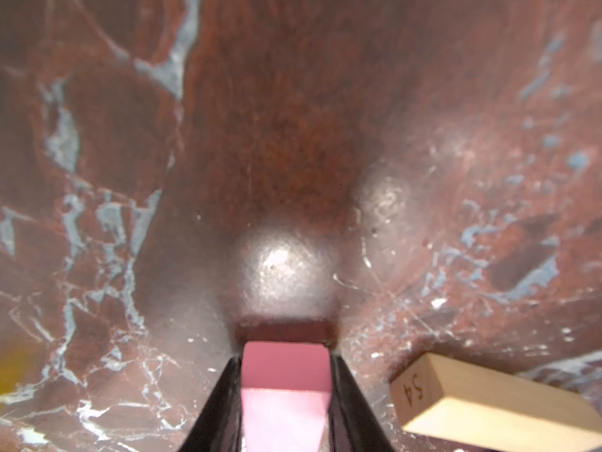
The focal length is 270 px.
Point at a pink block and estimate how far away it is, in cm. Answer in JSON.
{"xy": [285, 370], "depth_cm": 8.3}
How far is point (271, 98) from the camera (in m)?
0.05
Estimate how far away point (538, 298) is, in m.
0.08
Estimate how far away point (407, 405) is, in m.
0.10
